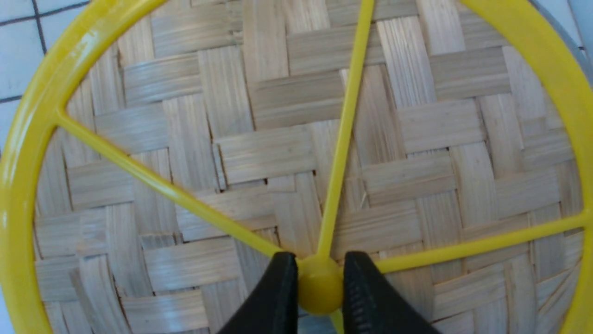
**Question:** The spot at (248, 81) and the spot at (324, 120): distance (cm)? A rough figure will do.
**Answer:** Roughly 2 cm in a straight line.

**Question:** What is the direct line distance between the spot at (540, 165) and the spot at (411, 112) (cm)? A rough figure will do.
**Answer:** Approximately 4 cm.

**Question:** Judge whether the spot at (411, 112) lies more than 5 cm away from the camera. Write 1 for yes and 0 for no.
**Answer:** 1

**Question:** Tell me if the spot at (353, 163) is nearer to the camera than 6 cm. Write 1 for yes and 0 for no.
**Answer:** 0

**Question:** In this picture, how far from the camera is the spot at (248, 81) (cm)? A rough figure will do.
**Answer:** Maybe 11 cm.

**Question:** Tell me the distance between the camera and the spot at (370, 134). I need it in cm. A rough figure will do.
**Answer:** The depth is 12 cm.

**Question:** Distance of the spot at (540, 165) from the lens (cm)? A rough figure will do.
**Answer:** 12 cm.

